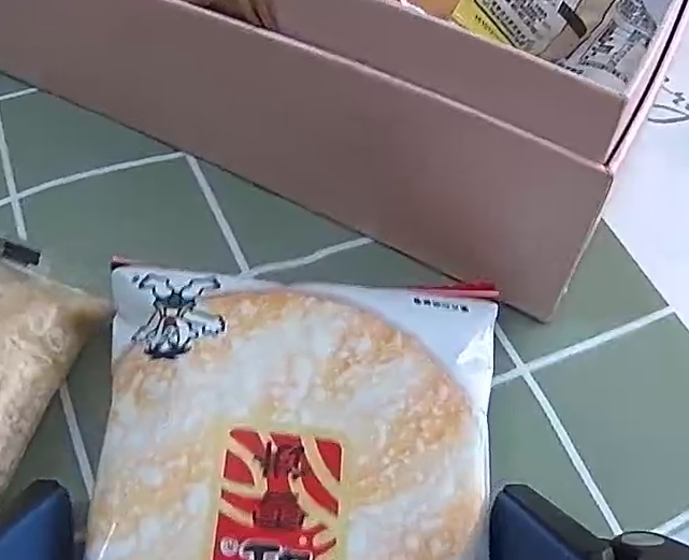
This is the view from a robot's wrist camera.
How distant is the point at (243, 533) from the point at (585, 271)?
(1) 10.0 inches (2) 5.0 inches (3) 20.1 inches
(2) 5.0 inches
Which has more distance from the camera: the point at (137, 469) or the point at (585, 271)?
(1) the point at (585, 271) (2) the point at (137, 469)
(1) the point at (585, 271)
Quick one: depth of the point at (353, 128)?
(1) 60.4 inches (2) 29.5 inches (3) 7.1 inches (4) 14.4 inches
(3) 7.1 inches
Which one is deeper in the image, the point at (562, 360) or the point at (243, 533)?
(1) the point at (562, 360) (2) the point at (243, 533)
(1) the point at (562, 360)
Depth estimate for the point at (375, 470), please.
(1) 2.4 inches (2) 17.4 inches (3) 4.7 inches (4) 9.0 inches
(3) 4.7 inches
